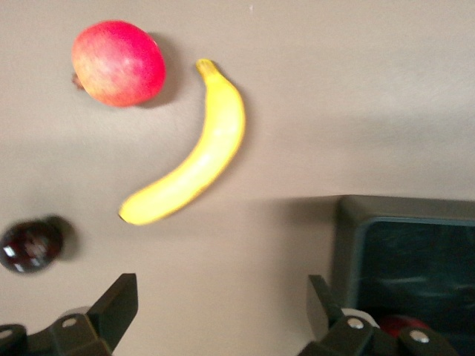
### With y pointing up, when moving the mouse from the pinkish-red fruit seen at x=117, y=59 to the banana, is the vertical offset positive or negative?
negative

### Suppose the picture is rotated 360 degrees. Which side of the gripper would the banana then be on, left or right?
left

